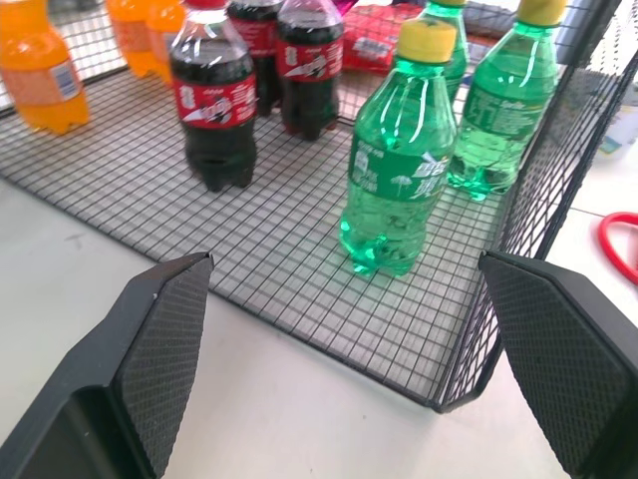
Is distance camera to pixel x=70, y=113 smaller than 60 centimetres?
Yep
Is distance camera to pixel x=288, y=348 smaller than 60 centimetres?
Yep
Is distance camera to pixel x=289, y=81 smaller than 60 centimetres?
Yep
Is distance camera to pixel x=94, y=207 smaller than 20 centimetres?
Nope
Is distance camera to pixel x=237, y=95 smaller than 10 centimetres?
Nope
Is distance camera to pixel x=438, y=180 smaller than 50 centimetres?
Yep
